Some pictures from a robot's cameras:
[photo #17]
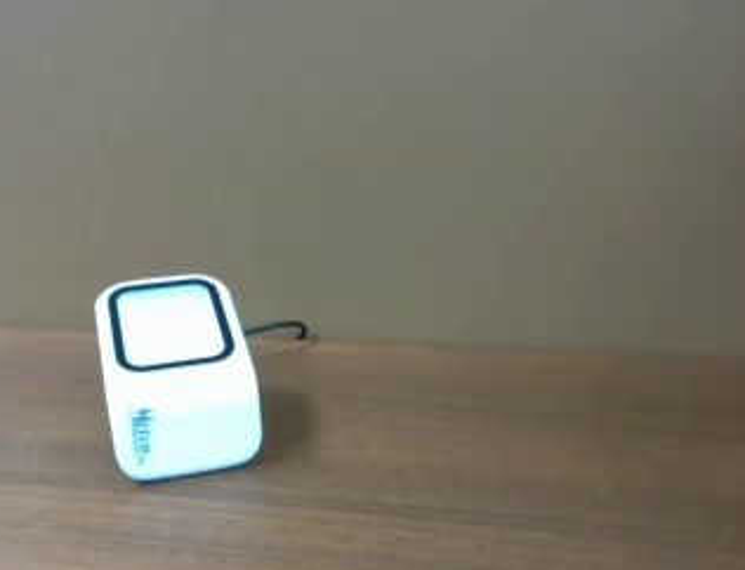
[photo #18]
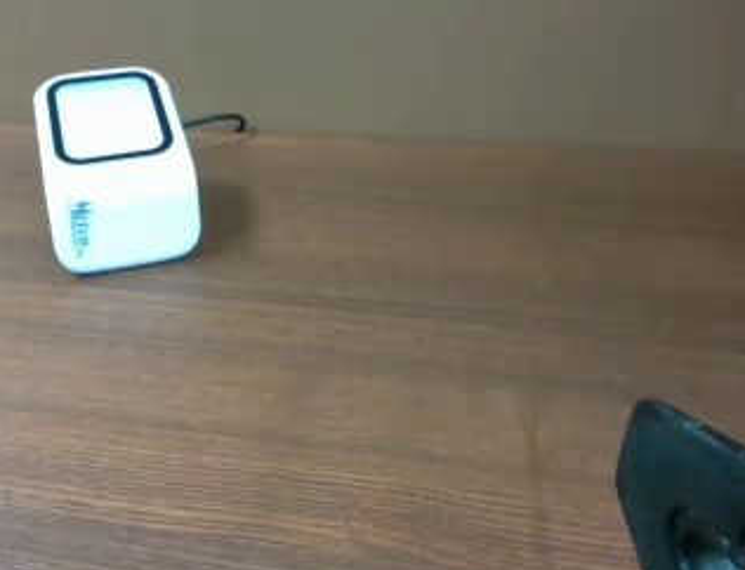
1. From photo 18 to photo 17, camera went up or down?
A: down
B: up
B
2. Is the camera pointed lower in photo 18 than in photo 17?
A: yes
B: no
A
